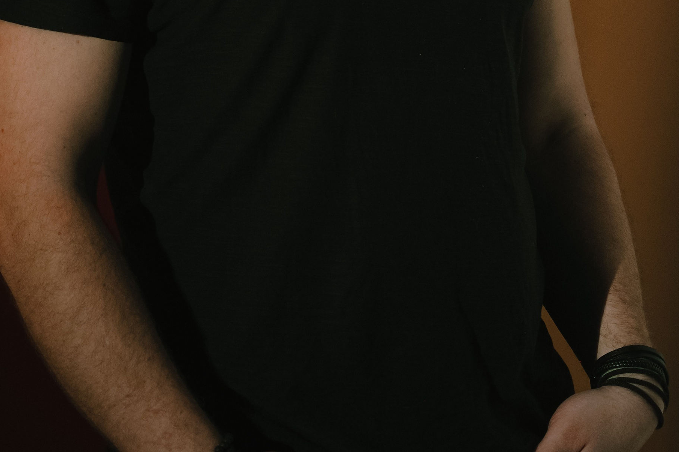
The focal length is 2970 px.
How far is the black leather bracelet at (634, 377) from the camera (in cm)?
223.0
